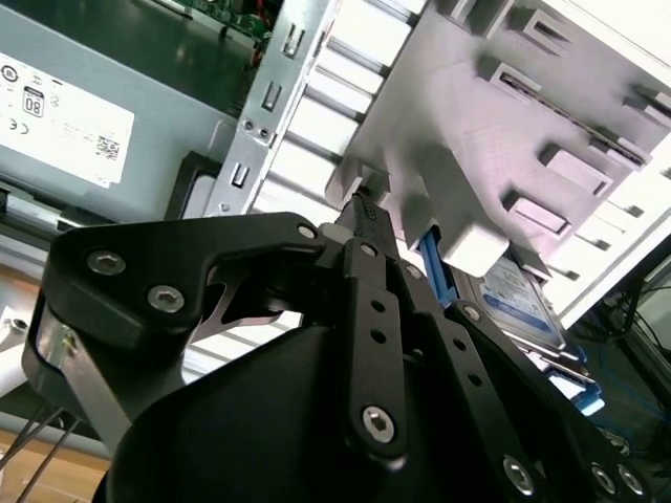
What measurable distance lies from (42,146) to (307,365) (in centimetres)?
18.6

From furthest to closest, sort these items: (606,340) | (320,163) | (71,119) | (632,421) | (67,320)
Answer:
(632,421), (606,340), (320,163), (71,119), (67,320)

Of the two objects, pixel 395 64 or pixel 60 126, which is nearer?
pixel 60 126

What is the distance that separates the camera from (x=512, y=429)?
0.07 metres

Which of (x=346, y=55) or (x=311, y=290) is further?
(x=346, y=55)

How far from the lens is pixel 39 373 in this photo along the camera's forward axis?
0.08 m

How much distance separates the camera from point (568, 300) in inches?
16.67

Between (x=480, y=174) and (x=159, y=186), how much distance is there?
259mm

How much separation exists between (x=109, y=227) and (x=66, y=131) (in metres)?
0.14

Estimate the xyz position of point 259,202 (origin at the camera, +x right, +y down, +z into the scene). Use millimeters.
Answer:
(-68, -42, 379)

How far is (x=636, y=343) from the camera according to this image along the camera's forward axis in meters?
1.12

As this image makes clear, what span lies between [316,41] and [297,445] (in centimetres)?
13.8

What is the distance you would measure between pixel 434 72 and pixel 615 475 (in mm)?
292

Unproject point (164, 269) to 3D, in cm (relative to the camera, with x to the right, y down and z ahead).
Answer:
(-3.3, 0.4, 8.0)

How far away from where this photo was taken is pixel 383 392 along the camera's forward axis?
0.231ft

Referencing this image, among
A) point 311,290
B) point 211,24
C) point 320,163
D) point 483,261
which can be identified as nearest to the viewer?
point 311,290

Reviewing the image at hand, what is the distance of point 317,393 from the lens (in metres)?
0.07

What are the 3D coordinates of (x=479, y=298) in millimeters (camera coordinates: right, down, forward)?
(96, 32, 272)

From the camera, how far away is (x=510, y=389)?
0.10m

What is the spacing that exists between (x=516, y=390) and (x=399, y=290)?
3.8 centimetres

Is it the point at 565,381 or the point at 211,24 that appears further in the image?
the point at 211,24

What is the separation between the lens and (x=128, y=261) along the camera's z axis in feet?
0.26

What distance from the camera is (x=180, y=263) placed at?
0.08 meters
